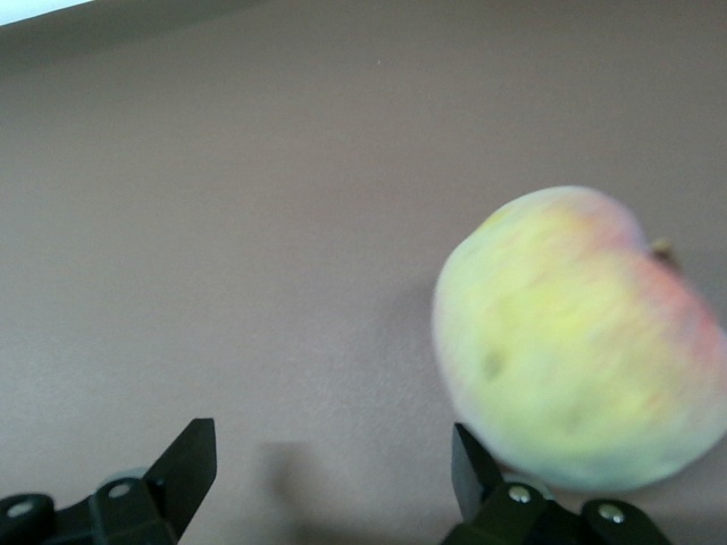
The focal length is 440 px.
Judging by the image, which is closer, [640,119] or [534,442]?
[534,442]

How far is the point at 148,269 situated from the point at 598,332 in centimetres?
20.8

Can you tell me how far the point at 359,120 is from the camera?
0.23m

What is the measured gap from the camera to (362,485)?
15.7cm

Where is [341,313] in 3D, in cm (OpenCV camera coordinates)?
(-1.0, 1.6, 18.0)

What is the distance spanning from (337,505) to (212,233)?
0.14 meters

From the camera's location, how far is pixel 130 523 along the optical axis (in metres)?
0.10

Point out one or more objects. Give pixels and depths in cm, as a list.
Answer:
- peach [579, 341]: 11.5 cm

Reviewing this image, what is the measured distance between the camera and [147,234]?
237mm

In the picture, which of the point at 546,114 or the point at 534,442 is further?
the point at 546,114

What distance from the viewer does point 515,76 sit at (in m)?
0.21

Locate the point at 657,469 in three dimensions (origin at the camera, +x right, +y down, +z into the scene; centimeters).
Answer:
(7.8, 5.2, 11.7)

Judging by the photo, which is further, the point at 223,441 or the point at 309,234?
the point at 309,234

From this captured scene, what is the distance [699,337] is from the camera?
11.6 centimetres

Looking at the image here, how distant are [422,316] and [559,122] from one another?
0.11m

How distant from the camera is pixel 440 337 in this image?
0.472 feet

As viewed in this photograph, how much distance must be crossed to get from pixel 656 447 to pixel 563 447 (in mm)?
23

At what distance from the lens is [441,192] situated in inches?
7.75
